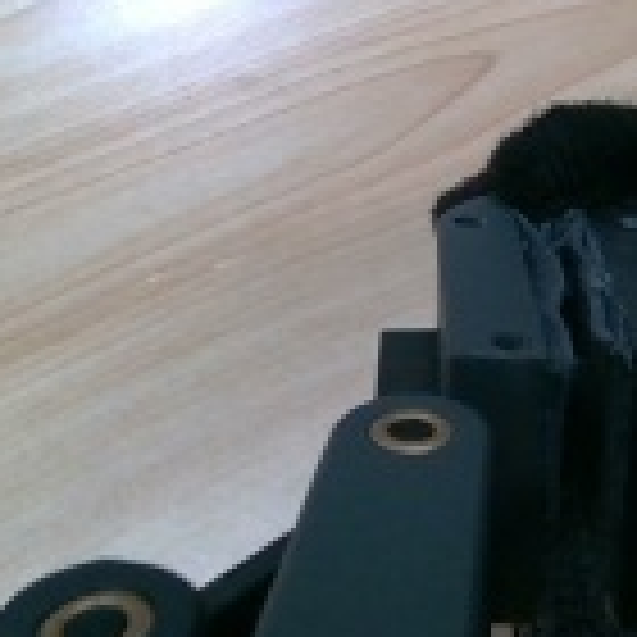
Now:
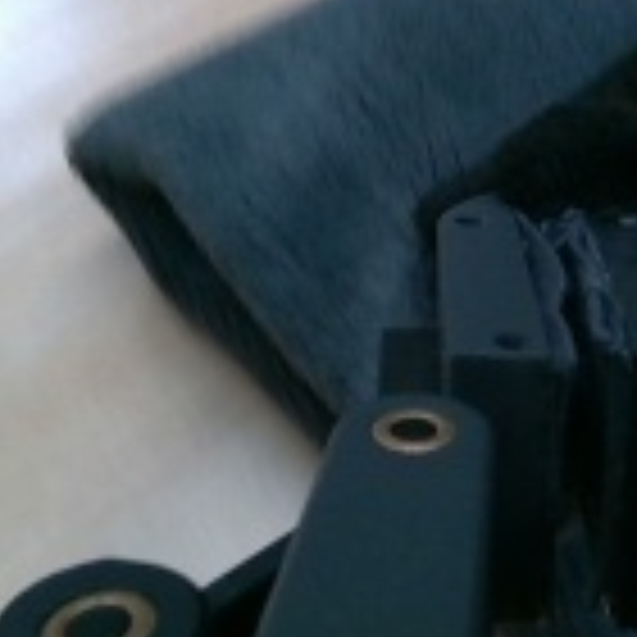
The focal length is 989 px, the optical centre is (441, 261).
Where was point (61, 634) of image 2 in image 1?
on the gripper
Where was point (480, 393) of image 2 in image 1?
on the gripper
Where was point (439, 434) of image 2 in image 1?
on the gripper
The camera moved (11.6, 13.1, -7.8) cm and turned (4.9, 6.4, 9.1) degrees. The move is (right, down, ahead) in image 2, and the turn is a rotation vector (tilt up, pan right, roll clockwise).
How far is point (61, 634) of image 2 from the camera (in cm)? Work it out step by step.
Same point in image 1: it moves with the camera, so can't triangulate
Depth by eye ≈ 5.9 cm
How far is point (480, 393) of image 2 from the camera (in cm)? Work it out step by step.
Same point in image 1: it moves with the camera, so can't triangulate
Depth by eye ≈ 8.1 cm
